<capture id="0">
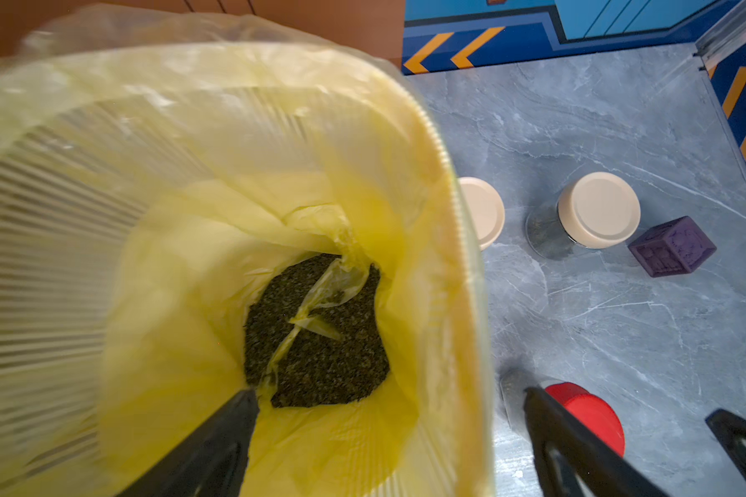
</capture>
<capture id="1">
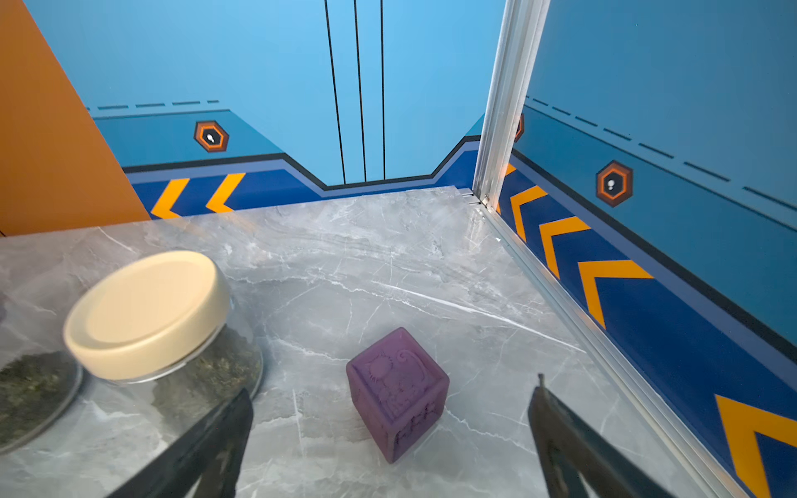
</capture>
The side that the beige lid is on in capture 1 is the left.
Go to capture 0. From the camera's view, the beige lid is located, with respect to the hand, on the right.
